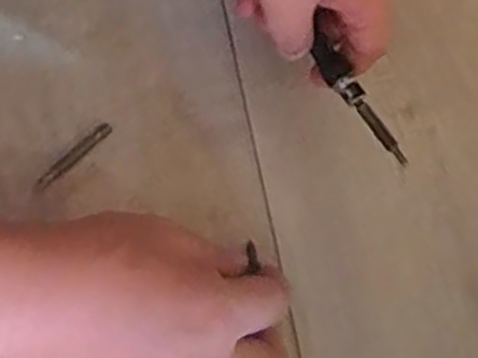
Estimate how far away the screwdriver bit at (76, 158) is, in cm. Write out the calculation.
Edges: (35, 190), (110, 124)
True size ≈ 5.2 cm
Apparent size = √((110 - 35)² + (190 - 124)²) = 100 px
Focal length ≈ 740 px
Depth = focal length × true size / apparent size = 740 × 5.2 / 100 = 38.5 cm
